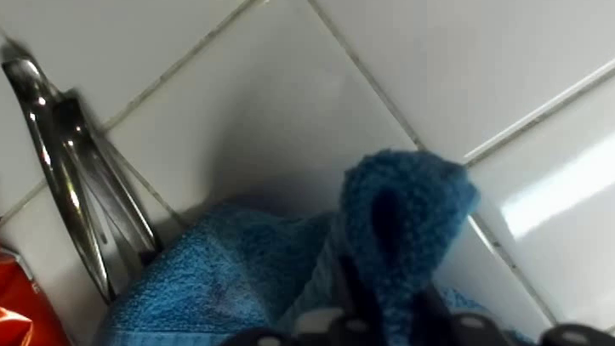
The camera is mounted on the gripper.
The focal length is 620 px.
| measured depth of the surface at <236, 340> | 11.8 cm |
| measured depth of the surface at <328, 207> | 28.9 cm |
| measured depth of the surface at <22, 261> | 30.7 cm |
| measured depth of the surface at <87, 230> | 29.1 cm |
